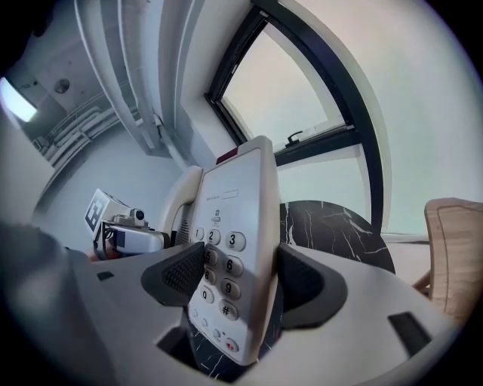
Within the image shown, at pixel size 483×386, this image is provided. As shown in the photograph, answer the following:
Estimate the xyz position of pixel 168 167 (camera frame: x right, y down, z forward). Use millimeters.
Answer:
(-1184, -380, 1621)

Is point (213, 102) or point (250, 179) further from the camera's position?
point (213, 102)

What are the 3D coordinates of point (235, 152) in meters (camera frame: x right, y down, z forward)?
(-0.007, -0.040, 0.114)

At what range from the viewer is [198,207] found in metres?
0.12

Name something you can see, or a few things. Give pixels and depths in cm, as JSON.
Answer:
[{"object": "telephone", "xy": [235, 225], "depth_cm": 9.0}, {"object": "marble table", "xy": [332, 225], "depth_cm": 31.7}]

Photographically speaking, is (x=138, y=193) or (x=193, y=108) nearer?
(x=193, y=108)

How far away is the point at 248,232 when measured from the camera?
3.21 inches

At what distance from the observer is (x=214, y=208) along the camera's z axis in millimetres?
108

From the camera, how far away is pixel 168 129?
1296mm

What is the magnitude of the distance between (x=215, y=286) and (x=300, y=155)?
31.55 inches

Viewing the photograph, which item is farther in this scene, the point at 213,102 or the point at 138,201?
the point at 138,201

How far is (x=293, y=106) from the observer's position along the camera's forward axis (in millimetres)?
571

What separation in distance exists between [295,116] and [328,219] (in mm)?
624

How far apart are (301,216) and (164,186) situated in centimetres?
185.9

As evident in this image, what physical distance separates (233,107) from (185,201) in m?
1.08

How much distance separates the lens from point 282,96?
1.853 feet

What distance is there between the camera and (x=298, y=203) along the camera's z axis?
21.26 inches

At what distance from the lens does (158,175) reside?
5.075ft
